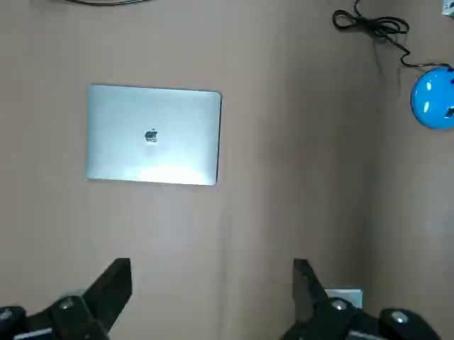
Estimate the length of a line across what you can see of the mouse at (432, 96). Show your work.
Actual span ≈ 13.1 cm
Edges: (432, 69), (432, 128)
Apparent span = 128 - 69 = 59 px
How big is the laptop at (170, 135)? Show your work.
Actual span ≈ 29.9 cm
Edges: (87, 131), (218, 138)
Apparent span = sqrt((218 - 87)^2 + (138 - 131)^2) = 131 px
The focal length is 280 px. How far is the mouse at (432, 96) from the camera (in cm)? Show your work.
Depth = focal length * actual span / apparent span = 280 * 13.1 / 59 = 62.2 cm
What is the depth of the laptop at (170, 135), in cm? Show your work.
Depth = focal length * actual span / apparent span = 280 * 29.9 / 131 = 63.9 cm
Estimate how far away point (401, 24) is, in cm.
61.8
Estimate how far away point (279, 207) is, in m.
0.649
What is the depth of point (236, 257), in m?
0.655
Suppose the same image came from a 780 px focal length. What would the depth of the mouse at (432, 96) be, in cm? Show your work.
Depth = focal length * actual span / apparent span = 780 * 13.1 / 59 = 173.2 cm
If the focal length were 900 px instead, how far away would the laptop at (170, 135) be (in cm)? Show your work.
Depth = focal length * actual span / apparent span = 900 * 29.9 / 131 = 205.4 cm
